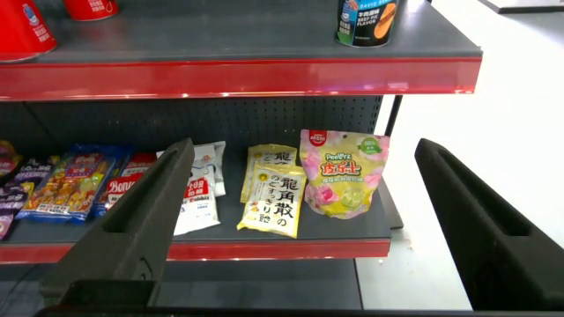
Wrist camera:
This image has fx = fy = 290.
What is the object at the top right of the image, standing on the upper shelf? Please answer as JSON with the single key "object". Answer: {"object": "dark cylindrical container"}
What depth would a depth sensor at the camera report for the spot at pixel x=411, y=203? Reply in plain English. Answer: It's about 1418 mm away.
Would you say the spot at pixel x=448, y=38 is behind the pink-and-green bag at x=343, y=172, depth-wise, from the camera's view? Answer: No
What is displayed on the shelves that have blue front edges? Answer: The shelves' front edges are red, not blue.
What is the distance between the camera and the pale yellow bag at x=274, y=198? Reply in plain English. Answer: About 698 mm.
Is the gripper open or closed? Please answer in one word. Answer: Open
